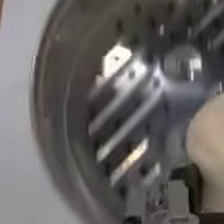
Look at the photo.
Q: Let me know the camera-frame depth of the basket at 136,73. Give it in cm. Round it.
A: 41 centimetres
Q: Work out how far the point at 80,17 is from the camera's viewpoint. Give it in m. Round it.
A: 0.40 metres
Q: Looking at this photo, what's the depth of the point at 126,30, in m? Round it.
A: 0.42 metres
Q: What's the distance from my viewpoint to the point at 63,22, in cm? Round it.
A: 36 centimetres
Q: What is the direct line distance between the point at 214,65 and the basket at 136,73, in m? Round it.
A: 0.07 metres
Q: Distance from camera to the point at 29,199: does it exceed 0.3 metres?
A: Yes
